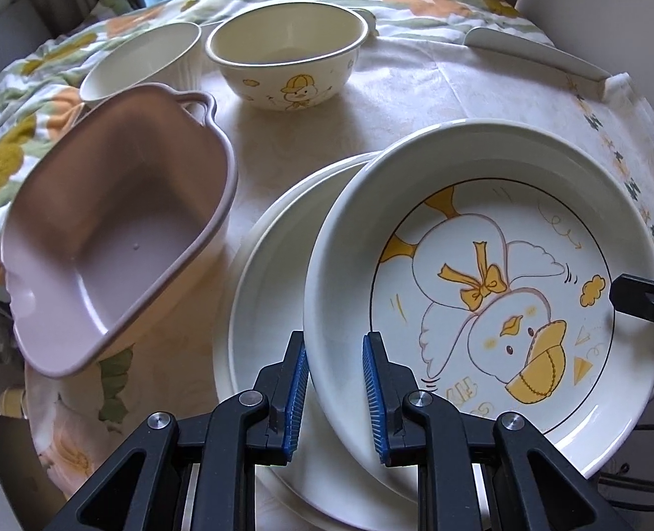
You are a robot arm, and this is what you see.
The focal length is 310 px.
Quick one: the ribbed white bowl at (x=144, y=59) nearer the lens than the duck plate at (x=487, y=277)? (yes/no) No.
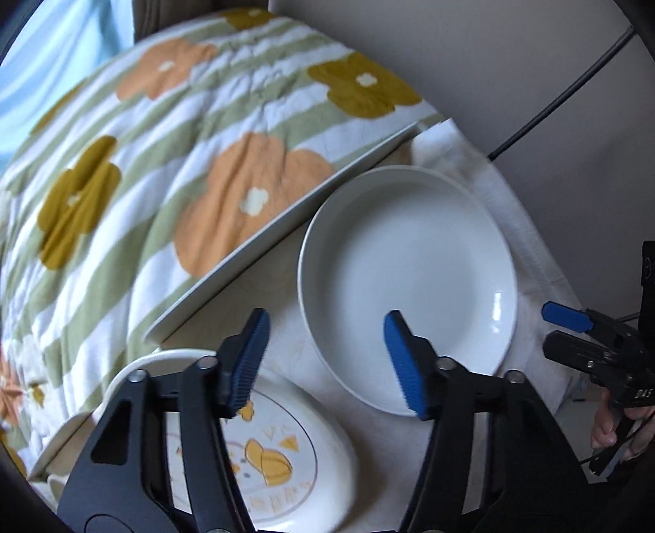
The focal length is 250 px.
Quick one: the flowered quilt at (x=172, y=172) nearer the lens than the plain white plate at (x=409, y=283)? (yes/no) No.
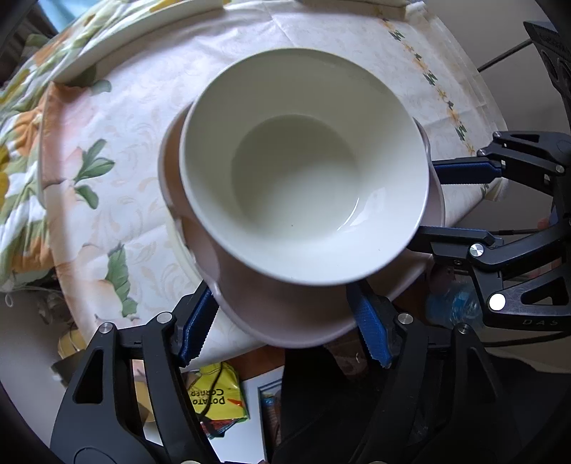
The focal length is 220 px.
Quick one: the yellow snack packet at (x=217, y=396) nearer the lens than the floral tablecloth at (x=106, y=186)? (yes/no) No.
